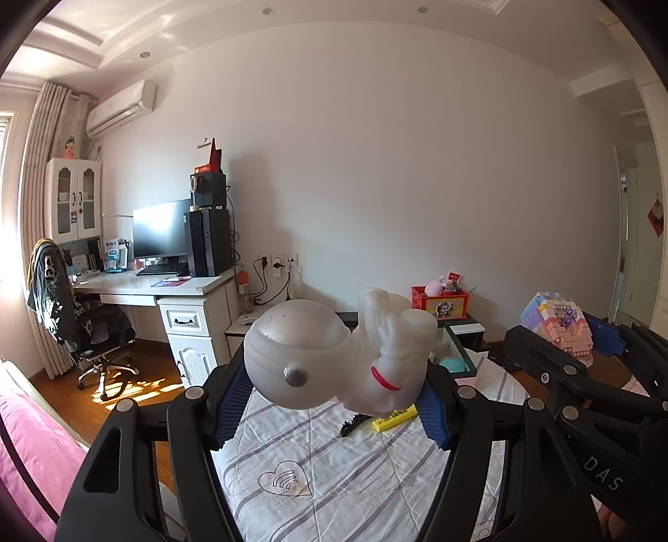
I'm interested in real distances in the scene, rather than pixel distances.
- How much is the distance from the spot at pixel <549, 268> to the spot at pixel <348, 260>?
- 1.73 meters
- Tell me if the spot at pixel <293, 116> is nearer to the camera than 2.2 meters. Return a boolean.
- true
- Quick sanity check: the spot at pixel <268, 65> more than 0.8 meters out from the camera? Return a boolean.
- true
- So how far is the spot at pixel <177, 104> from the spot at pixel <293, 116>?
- 1.00 meters
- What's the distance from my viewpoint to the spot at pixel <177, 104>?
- 1.42 meters
